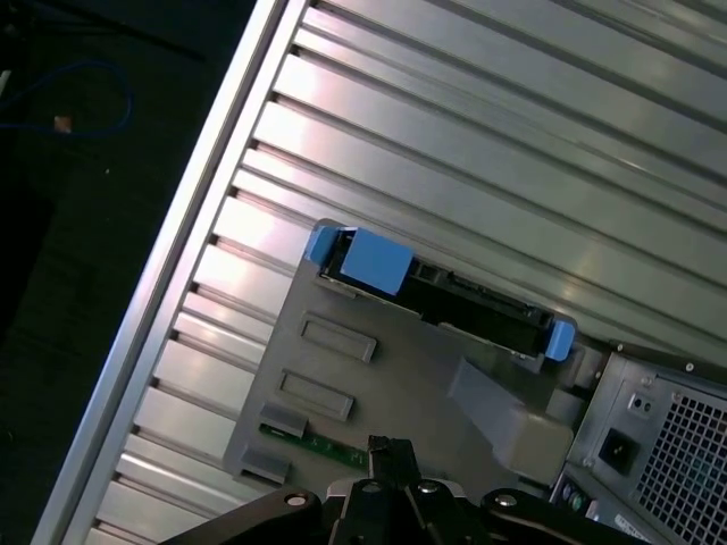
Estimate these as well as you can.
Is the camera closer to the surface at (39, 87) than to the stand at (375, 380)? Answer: no
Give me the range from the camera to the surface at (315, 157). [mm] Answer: 342 millimetres
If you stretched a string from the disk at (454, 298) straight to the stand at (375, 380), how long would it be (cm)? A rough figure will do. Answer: 16 centimetres
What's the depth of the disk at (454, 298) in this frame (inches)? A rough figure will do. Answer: 8 inches
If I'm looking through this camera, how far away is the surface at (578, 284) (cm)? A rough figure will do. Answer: 35 centimetres
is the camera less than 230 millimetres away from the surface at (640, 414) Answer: no
